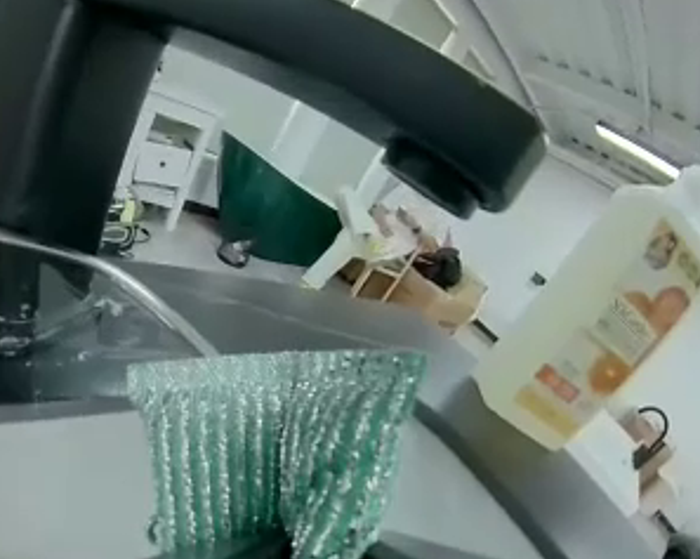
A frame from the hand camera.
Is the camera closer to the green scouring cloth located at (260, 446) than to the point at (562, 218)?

Yes

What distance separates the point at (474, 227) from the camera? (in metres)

4.52

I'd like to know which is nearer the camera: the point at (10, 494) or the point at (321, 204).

point at (10, 494)

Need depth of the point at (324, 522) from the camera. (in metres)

0.08

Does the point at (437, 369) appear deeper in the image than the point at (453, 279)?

No

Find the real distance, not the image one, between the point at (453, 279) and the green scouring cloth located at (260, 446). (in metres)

2.85

